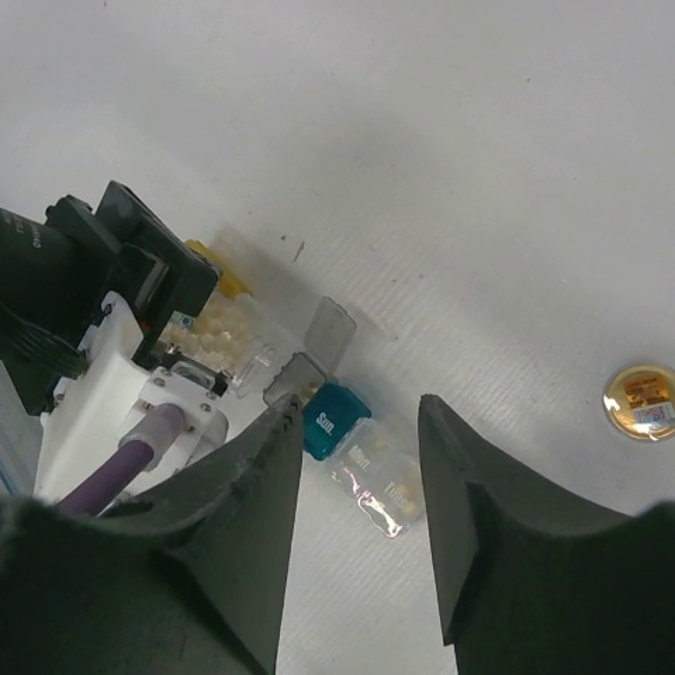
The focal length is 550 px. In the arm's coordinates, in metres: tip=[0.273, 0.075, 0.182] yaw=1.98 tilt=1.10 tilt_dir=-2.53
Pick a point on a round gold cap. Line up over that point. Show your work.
Round gold cap: at (647, 400)
Where the gripper would land: (474, 425)
Gap right in the image ≈ 0.086 m
Gap up in the image ≈ 0.011 m
Image right, in the arm's axes = (cos(yaw), sin(yaw)) = (cos(1.98), sin(1.98)) = (-0.398, 0.917)
Image up, in the arm's axes = (-sin(yaw), cos(yaw)) = (-0.917, -0.398)
Move = gap right × image right + gap up × image up = 0.086 × (-0.398, 0.917) + 0.011 × (-0.917, -0.398) = (-0.044, 0.074) m
Target = tip + move = (0.273, 0.075) + (-0.044, 0.074) = (0.229, 0.149) m
Length of the move = √((-0.044)² + 0.074²) = 0.086 m
Lined up before moving (within 0.02 m)? 0.086 ≥ 0.02, so no
